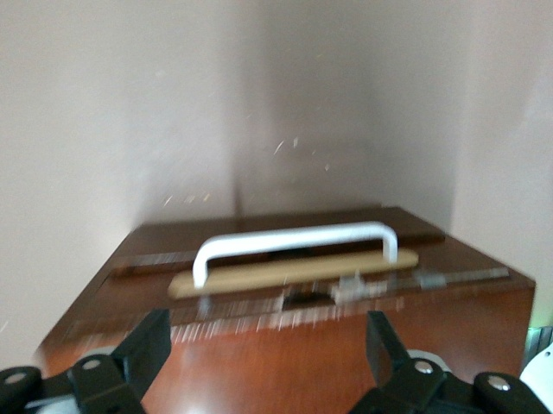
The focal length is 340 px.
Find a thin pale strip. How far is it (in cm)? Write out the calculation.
Position in the image: (282, 272)
Edges: (169, 286), (417, 255)
Span in pixels = sqrt((417 - 169)**2 + (286 - 255)**2) = 250 px
Real span ~ 20.2 cm
Depth = focal length * real span / span in pixels = 340 * 20.2 / 250 = 27.5 cm
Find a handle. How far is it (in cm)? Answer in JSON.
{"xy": [256, 241], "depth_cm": 25.0}
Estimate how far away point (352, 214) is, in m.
0.413
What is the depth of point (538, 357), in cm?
54.8
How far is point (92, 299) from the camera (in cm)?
24.2
